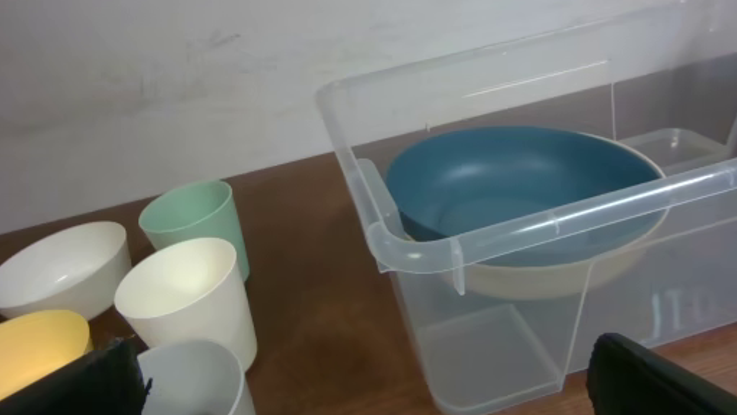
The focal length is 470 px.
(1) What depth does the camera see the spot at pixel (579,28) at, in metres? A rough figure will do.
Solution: 0.42 m
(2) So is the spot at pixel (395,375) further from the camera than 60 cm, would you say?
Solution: no
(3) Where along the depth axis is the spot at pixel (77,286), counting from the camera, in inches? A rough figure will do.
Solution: 15 in
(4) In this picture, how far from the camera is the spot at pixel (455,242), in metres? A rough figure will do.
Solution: 0.19 m
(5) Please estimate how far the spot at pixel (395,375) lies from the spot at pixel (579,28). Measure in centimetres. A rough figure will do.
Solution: 35 cm
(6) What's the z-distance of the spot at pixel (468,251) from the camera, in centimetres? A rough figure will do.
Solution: 19 cm
